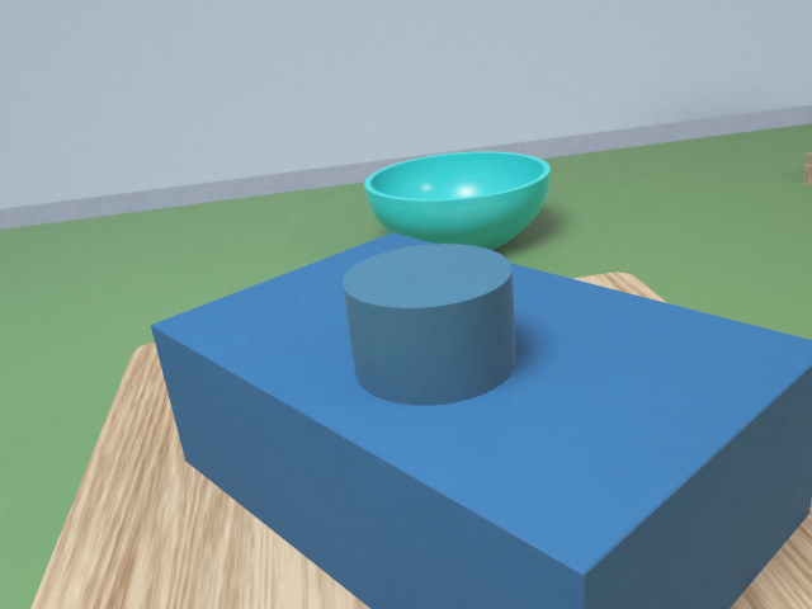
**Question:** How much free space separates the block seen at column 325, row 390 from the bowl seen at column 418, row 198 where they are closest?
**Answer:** 10.0 centimeters

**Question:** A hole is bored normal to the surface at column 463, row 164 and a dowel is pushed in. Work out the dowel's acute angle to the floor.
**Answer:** 6 deg

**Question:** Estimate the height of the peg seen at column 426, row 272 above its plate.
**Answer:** 3.0 centimeters

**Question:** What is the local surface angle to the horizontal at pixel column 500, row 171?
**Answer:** 77 deg

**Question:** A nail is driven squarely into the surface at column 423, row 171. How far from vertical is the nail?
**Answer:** 81 deg

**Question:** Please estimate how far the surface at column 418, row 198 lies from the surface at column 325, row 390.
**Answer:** 34.2 centimeters

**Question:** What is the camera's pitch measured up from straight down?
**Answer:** 66 deg

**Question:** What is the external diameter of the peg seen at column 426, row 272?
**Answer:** 4.9 centimeters

